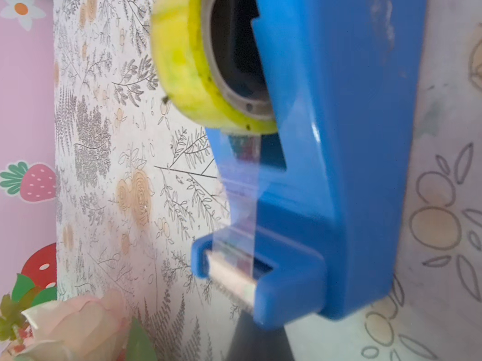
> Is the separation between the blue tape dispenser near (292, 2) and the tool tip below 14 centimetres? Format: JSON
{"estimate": true}
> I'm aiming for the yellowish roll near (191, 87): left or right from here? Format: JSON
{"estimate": "left"}
